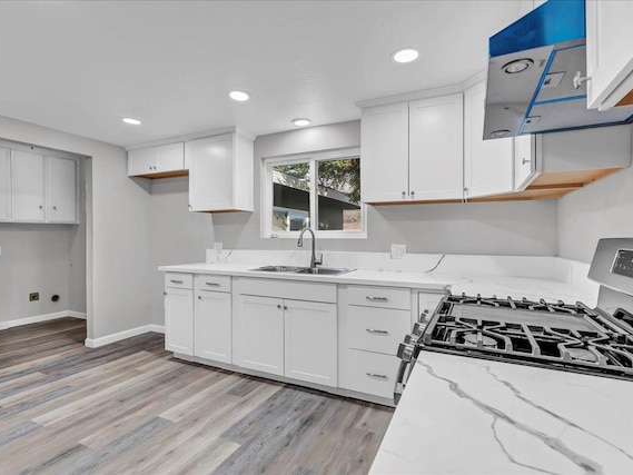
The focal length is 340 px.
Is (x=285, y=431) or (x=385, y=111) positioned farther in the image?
(x=385, y=111)

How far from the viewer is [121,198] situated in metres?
3.96

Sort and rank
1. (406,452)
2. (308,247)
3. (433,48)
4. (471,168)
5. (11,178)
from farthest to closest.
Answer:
(11,178), (308,247), (471,168), (433,48), (406,452)

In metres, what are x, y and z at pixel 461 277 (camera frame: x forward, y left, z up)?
(2.44, -1.03, -0.29)

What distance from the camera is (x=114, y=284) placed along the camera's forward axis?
386 cm

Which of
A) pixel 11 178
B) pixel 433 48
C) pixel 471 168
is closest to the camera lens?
pixel 433 48

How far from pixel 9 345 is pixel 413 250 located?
14.3 feet

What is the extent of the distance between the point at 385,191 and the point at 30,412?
2960 millimetres

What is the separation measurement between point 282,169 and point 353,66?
1.63 meters

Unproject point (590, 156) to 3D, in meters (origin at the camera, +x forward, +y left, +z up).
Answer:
(1.36, -1.09, 0.32)

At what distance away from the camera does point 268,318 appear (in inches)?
108

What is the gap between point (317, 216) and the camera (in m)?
3.40

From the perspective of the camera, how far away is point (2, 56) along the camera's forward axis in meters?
2.00

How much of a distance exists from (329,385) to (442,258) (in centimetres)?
132

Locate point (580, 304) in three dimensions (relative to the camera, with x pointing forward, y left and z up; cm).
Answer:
(137, -105, -27)

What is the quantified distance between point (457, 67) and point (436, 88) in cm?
30

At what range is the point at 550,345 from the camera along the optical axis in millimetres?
913

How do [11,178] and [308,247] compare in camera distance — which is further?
[11,178]

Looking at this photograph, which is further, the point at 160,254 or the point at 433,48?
the point at 160,254

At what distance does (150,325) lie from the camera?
4.25 metres

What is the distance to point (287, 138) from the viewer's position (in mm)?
3433

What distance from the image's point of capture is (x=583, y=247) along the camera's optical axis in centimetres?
186

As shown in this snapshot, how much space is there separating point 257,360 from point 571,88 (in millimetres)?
2614
